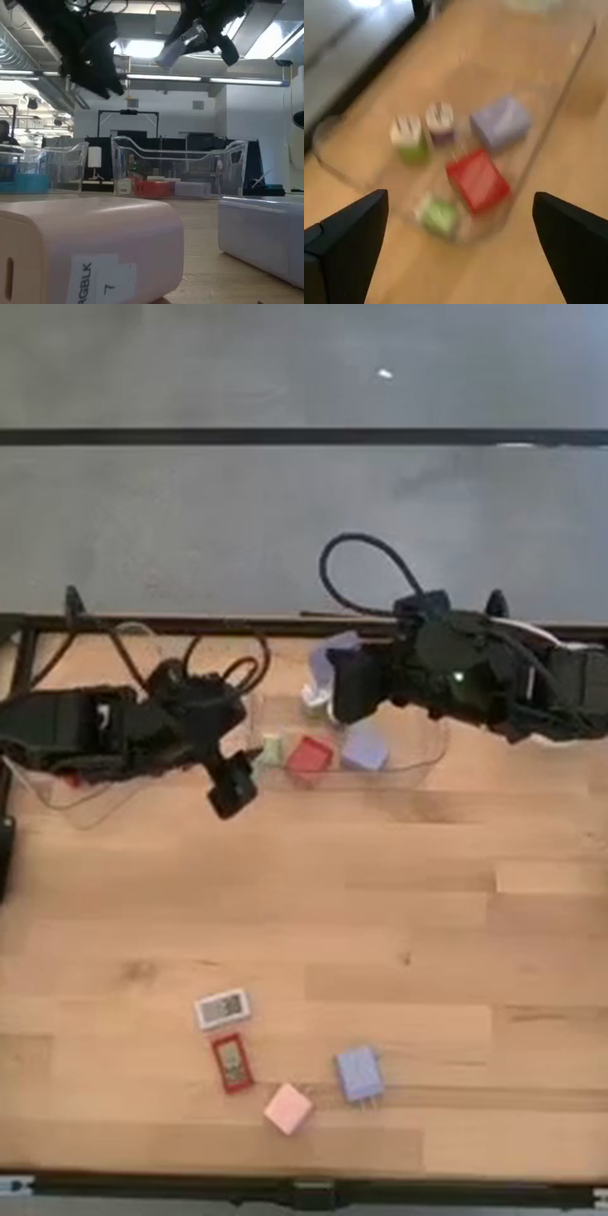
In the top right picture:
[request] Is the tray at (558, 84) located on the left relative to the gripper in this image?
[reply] no
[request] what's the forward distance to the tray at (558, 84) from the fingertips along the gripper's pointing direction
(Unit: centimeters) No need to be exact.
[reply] 27 centimeters
